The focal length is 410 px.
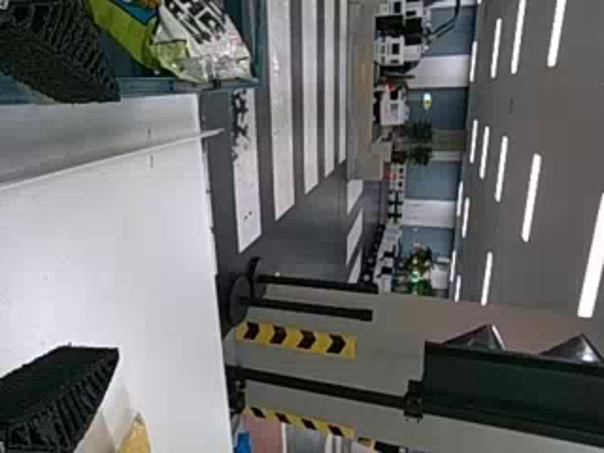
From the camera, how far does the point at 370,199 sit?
1068.8 cm

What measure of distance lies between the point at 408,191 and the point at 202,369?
14.839 meters

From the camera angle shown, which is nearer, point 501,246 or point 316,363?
point 316,363

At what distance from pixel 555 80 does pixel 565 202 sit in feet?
5.582

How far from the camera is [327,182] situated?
5.358 meters

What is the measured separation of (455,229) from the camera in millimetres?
14616

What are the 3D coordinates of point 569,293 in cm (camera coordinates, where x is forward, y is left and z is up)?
(442.2, -276.3, -69.7)

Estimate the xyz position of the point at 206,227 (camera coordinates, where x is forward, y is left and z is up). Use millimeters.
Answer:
(700, 166, -2)

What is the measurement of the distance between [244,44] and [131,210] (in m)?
0.247

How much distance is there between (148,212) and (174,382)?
279 millimetres

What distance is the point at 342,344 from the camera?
8.386 feet

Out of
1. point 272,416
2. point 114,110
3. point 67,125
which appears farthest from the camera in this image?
point 272,416

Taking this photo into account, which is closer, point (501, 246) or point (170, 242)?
point (170, 242)

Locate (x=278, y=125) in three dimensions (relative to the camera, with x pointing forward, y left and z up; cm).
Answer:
(332.7, 19.7, 82.4)

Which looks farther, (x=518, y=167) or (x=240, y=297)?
(x=518, y=167)

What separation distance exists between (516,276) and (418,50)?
5.336m

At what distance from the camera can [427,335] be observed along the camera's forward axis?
2.655m

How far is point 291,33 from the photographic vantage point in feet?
11.407

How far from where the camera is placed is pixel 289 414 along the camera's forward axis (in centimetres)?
279.5

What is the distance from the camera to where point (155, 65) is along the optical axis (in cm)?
33.0

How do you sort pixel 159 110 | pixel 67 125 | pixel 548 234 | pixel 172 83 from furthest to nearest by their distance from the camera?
pixel 548 234 → pixel 159 110 → pixel 67 125 → pixel 172 83

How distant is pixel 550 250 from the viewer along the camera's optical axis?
201.60 inches

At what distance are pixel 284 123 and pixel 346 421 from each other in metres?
2.328
